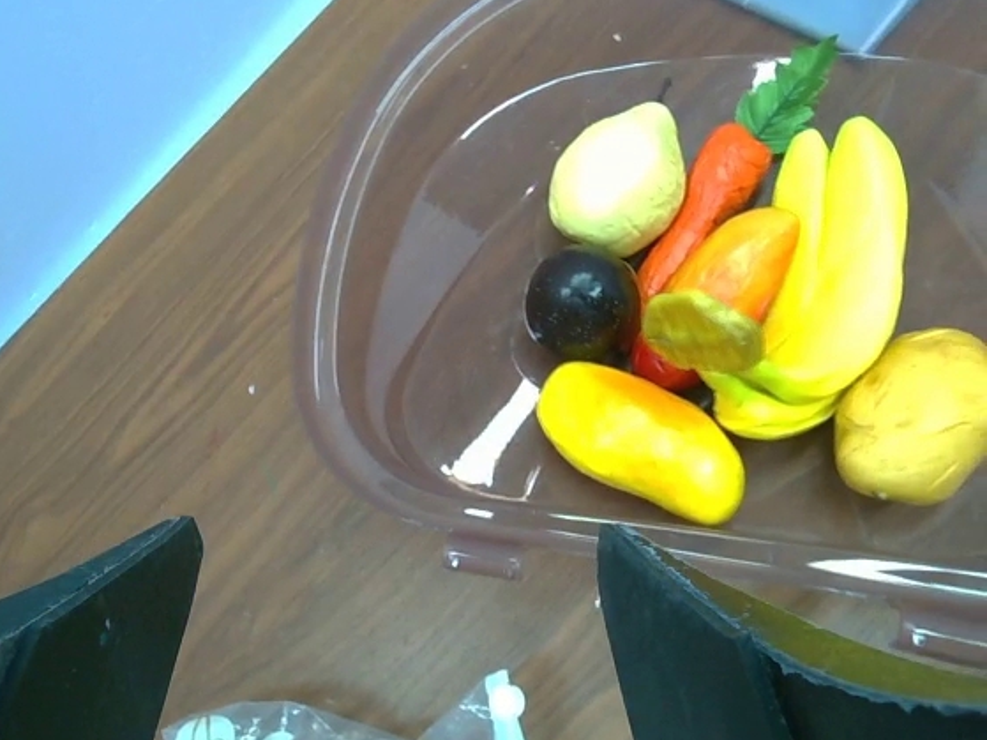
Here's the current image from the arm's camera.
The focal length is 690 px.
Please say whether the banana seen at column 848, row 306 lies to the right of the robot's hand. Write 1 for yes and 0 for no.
1

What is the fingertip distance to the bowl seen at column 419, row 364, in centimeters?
Around 31.6 cm to the bowl seen at column 419, row 364.

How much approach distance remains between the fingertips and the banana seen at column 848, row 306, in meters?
About 0.182 m.

